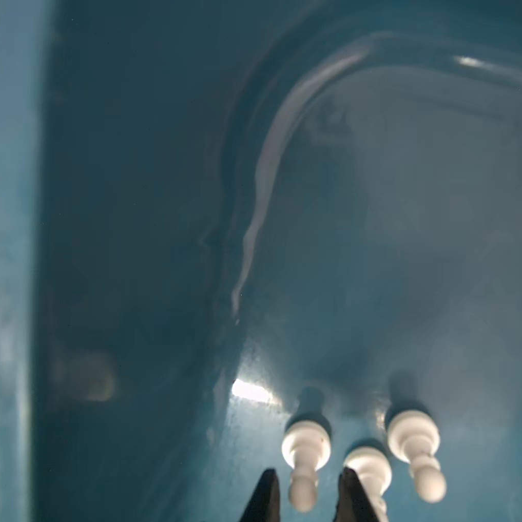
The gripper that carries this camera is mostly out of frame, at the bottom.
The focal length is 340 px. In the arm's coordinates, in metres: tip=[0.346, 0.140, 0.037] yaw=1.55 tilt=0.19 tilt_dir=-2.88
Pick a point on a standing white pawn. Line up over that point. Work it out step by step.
Standing white pawn: at (303, 453)
Spot straight below the gripper: (302, 479)
Offset right in the picture ≈ 0.000 m
Offset up in the picture ≈ 0.001 m
Picture right, in the arm's axes = (cos(yaw), sin(yaw)) = (cos(1.55), sin(1.55)) = (0.021, 1.000)
Picture up, in the arm's axes = (-sin(yaw), cos(yaw)) = (-1.000, 0.021)
Move = offset right * picture right + offset up * picture up = 0.000 * (0.021, 1.000) + 0.001 * (-1.000, 0.021) = (-0.001, 0.000) m
Goal = tip + move = (0.346, 0.140) + (-0.001, 0.000) = (0.345, 0.140) m
Distance to move = sqrt((-0.001)^2 + 0.000^2) = 0.001 m
Lined up already (within 0.02 m)? 0.001 < 0.02, so yes
